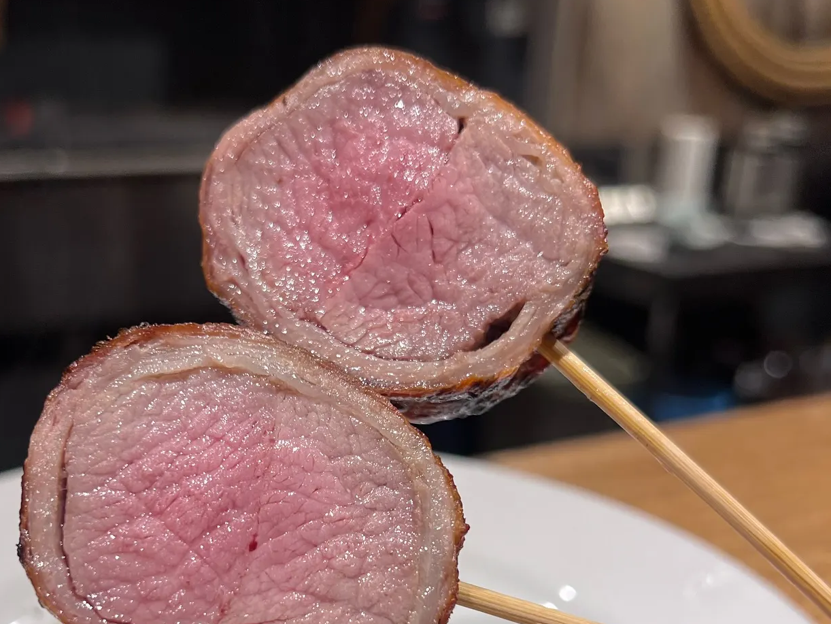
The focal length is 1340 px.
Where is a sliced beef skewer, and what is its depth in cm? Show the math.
Position in the image: (239, 521)
Edge pixels: (39, 427), (446, 619)
Apparent span = sqrt((446 - 39)^2 + (619 - 427)^2) = 450 px
Physical span ≈ 5.8 cm
Distance from the camera = focal length * physical span / apparent span = 1340 * 5.8 / 450 = 17.3 cm
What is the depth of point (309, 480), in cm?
17.6
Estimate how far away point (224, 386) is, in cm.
17.6
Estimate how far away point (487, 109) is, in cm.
18.4
